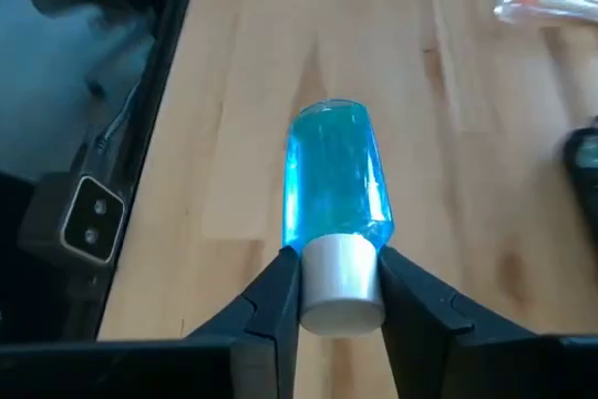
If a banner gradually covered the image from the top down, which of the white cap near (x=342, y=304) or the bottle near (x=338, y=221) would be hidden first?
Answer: The bottle.
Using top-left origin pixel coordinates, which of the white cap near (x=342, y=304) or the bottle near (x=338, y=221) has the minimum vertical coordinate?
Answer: The bottle.
